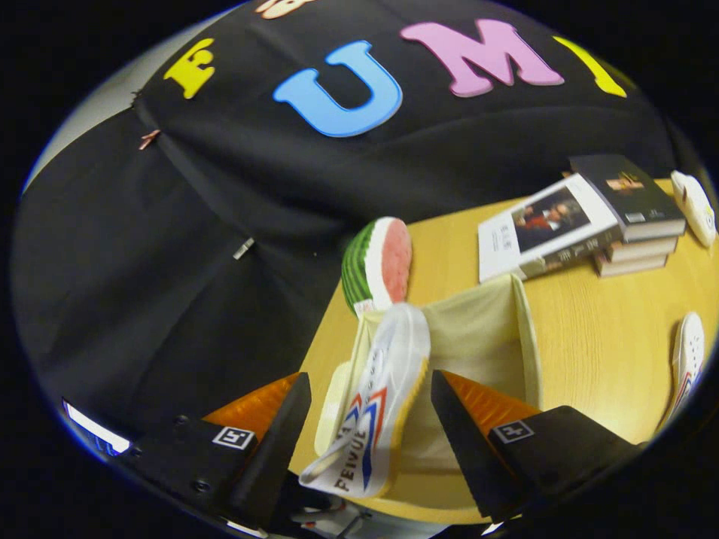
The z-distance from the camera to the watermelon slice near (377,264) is 19.6 inches.
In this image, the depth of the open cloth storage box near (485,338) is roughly 11.5 inches.
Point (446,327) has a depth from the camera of 11.1 inches.
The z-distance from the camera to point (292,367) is 37.8 inches.
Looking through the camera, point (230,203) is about 34.0 inches away.
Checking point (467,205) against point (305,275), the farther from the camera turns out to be point (305,275).
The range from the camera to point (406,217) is 30.7 inches.
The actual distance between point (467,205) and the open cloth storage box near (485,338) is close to 21.6 inches.
